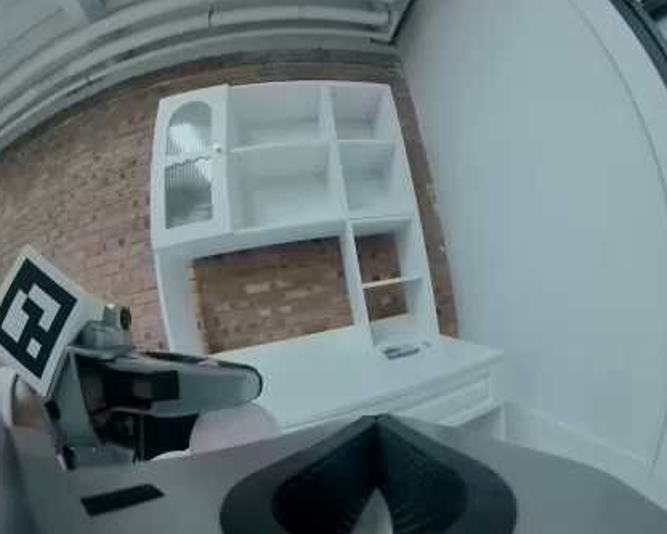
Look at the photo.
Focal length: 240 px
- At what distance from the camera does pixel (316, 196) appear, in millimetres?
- I'd estimate 1126 millimetres.
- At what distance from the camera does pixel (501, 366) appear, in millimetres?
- I'd estimate 524 millimetres.
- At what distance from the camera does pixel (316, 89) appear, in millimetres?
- I'd estimate 964 millimetres.
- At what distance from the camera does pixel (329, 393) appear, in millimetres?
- I'd estimate 538 millimetres.
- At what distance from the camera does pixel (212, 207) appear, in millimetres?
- I'd estimate 906 millimetres.
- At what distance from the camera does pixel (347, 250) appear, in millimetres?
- I'd estimate 955 millimetres.
